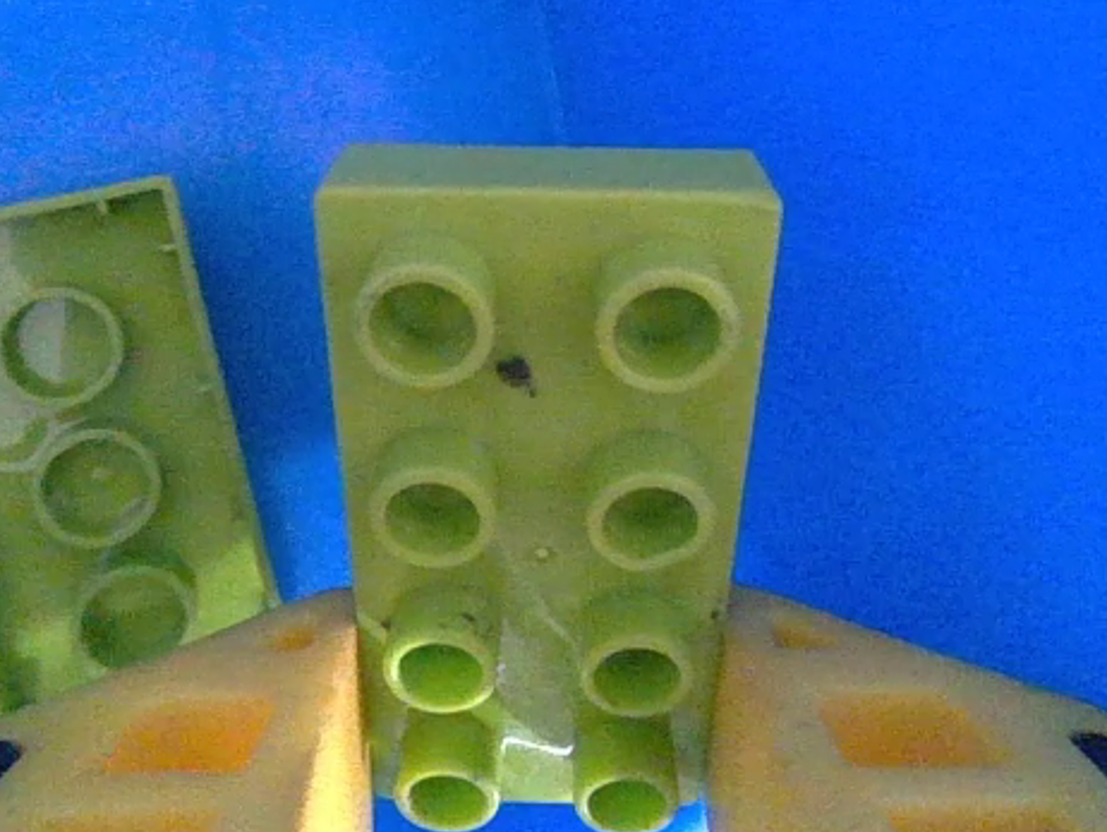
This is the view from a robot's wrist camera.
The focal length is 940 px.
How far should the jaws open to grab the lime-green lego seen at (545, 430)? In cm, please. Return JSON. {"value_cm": 3.2}
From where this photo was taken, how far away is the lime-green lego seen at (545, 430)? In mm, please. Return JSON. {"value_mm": 74}
